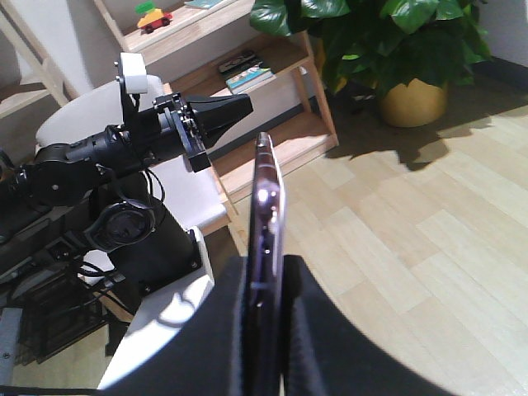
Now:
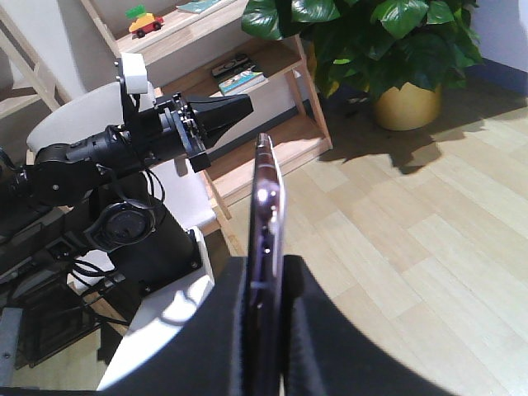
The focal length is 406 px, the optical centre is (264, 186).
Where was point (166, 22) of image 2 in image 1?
[174, 18]
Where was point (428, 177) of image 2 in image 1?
[436, 174]
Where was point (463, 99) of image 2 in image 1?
[469, 96]
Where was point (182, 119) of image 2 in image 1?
moved
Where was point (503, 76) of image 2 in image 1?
[510, 73]
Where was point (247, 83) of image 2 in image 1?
[255, 80]
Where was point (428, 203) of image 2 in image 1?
[436, 199]
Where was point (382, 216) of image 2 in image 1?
[390, 212]
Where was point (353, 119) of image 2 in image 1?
[359, 116]
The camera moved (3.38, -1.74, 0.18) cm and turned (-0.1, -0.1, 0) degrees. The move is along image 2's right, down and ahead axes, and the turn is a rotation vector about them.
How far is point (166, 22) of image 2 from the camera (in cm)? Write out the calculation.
Same point in image 1: (174, 18)
Lens distortion: small
With the camera's turn undone = (174, 18) rotated by (0.1, 0.1, 0) degrees = (175, 17)
Parallax in x = 175 - 166 = 9 px, too small to triangulate
Estimated depth ≈ 145.6 cm
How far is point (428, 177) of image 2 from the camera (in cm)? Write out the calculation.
Same point in image 1: (436, 174)
Lens distortion: small
With the camera's turn undone = (436, 174) rotated by (0.1, 0.1, 0) degrees = (437, 173)
Parallax in x = 437 - 428 = 9 px, too small to triangulate
Estimated depth ≈ 160.9 cm
